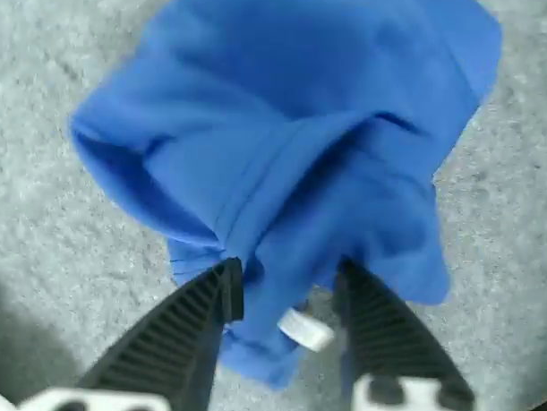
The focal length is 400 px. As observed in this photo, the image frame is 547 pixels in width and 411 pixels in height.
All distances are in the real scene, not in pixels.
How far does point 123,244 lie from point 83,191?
4.1 cm

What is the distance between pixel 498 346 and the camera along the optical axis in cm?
25.6

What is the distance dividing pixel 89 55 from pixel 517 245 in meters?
0.273

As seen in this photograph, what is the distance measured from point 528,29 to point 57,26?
26.1cm

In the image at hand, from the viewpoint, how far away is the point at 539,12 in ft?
0.715

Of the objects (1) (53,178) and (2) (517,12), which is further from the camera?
(1) (53,178)

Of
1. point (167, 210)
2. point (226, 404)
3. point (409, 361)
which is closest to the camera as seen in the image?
point (409, 361)

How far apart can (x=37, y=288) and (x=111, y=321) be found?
0.052m

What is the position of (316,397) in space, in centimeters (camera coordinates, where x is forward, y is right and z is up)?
(26.7, 2.8, -12.5)

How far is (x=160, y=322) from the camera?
9.9 cm

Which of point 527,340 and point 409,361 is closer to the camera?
point 409,361

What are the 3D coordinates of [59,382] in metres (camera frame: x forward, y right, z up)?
(0.272, -0.144, -0.120)

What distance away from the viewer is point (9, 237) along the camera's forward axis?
254mm

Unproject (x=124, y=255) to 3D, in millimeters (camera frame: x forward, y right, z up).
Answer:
(253, -93, -31)

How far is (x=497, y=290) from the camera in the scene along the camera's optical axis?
24.9 cm

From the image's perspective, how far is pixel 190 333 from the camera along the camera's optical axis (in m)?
0.098

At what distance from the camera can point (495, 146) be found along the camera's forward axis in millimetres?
233

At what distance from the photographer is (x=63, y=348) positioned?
10.51 inches

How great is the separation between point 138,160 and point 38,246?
0.105 meters

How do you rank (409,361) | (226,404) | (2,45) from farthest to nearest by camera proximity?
1. (226,404)
2. (2,45)
3. (409,361)

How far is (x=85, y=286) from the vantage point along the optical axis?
0.258 meters

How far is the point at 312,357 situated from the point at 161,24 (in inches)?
8.33

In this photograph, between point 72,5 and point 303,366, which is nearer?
point 72,5
